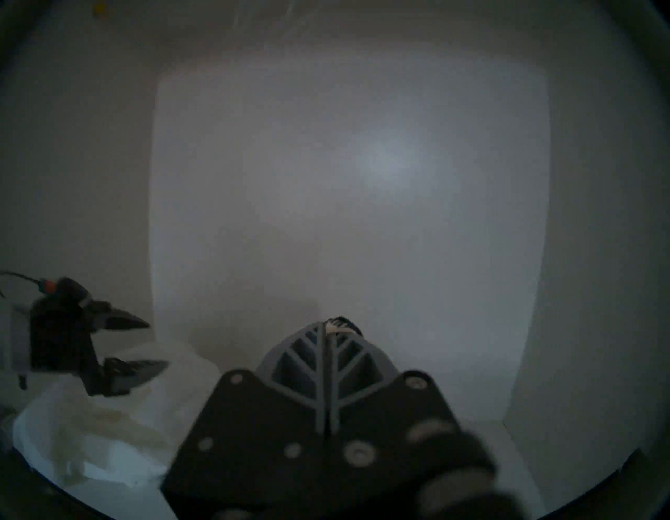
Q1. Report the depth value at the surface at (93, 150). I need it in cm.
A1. Approx. 46.2 cm.

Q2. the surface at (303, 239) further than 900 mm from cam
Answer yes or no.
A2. No.

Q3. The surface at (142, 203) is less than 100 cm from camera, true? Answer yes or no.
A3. Yes.

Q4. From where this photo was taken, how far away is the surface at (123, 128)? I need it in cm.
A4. Approx. 52.9 cm.

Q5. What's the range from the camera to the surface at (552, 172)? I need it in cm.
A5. Approx. 45.4 cm.

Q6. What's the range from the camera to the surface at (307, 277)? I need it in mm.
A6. Approx. 584 mm.

